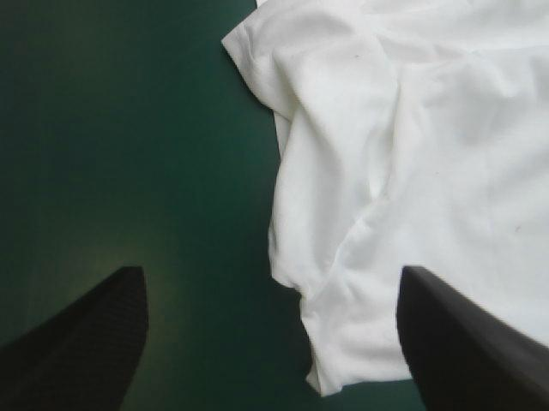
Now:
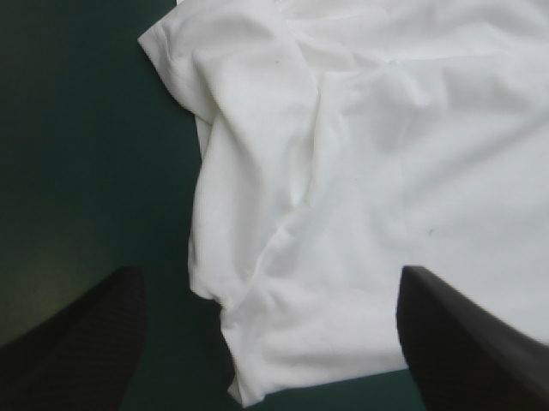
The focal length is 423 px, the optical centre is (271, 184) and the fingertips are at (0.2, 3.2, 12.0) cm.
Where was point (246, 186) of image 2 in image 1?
[326, 178]
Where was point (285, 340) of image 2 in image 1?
[363, 332]
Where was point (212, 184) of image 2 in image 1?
[292, 176]
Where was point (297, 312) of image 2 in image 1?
[375, 305]
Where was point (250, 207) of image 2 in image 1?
[329, 199]
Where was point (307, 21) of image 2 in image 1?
[387, 15]
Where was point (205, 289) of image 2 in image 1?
[286, 277]
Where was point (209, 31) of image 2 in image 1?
[290, 29]
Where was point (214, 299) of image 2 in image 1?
[295, 287]
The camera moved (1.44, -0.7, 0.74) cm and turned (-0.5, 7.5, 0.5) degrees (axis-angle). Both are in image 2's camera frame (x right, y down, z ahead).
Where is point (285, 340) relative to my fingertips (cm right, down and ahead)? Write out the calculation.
Match in image 1: (363, 332)
Lens distortion: small
Corrected for the turn = (363, 332) rotated by (0.5, -7.5, -0.5) degrees = (307, 324)
Parallax in x = 307 - 285 = 22 px
Pixels from centre = 307 - 271 = 36 px
Depth = (focal length * move right - pixels from centre * move ahead) / parallax = (423 * 1.44 - 36 * 0.74) / 22 = (609.12 - 26.64) / 22 = 582.48 / 22 = 26.5 cm
Right of the camera = (x - centre x) * depth / focal length = (285 - 271) * 26.5 / 423 = 0.9 cm
Down from the camera = (y - centre y) * depth / focal length = (340 - 184) * 26.5 / 423 = 9.8 cm
Offset = (right, down, depth) - fingertips = (0.9, 9.8, 26.5) - (0.2, 3.2, 12.0) = (0.7, 6.6, 14.5) cm
Would the fingertips close on that exact spot? no
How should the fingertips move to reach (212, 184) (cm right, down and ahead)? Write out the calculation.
Match in image 1: (292, 176)
Lens distortion: small
Corrected for the turn = (292, 176) rotated by (0.5, -7.5, -0.5) degrees = (236, 172)
Parallax in x = 236 - 212 = 24 px
Pixels from centre = 236 - 271 = -35 px
Depth = (focal length * move right - pixels from centre * move ahead) / parallax = (423 * 1.44 - (-35) * 0.74) / 24 = (609.12 - (-25.9)) / 24 = 635.02 / 24 = 26.5 cm
Right of the camera = (x - centre x) * depth / focal length = (212 - 271) * 26.5 / 423 = -3.7 cm
Down from the camera = (y - centre y) * depth / focal length = (184 - 184) * 26.5 / 423 = 0.0 cm
Offset = (right, down, depth) - fingertips = (-3.7, 0.0, 26.5) - (0.2, 3.2, 12.0) = (-3.9, -3.2, 14.5) cm
Would the fingertips close on that exact spot? no
